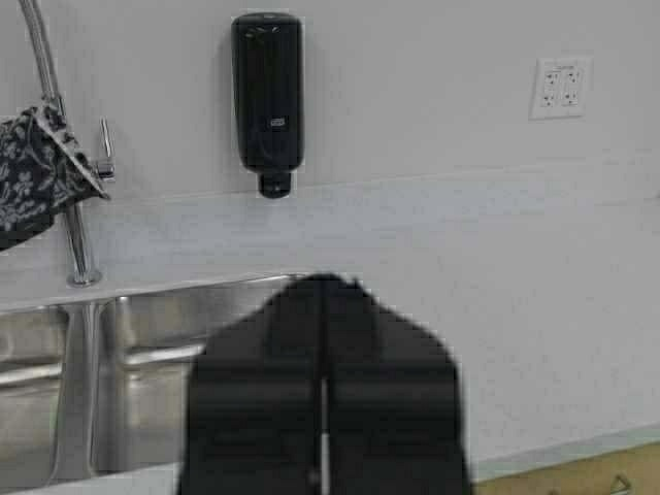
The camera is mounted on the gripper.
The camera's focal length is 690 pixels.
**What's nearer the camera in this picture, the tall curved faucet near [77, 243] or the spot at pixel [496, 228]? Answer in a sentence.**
Between the tall curved faucet near [77, 243] and the spot at pixel [496, 228], the one closer to the camera is the tall curved faucet near [77, 243].

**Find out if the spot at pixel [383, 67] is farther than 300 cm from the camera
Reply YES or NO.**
NO.

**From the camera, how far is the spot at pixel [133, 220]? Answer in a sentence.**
The spot at pixel [133, 220] lies at roughly 110.8 cm from the camera.

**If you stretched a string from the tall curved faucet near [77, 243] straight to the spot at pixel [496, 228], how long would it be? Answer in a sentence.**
The tall curved faucet near [77, 243] and the spot at pixel [496, 228] sit about 71.1 cm from each other.

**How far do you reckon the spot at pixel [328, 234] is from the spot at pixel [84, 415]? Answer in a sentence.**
A straight line from the spot at pixel [328, 234] to the spot at pixel [84, 415] would be 53.6 cm long.

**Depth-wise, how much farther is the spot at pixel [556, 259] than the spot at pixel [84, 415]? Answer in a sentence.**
Along the optical axis, the spot at pixel [556, 259] is offset behind the spot at pixel [84, 415] by 31.5 cm.

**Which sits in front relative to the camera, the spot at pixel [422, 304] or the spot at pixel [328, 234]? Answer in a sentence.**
Comparing how far the spot at pixel [422, 304] and the spot at pixel [328, 234] are from the camera, the nearer is the spot at pixel [422, 304].

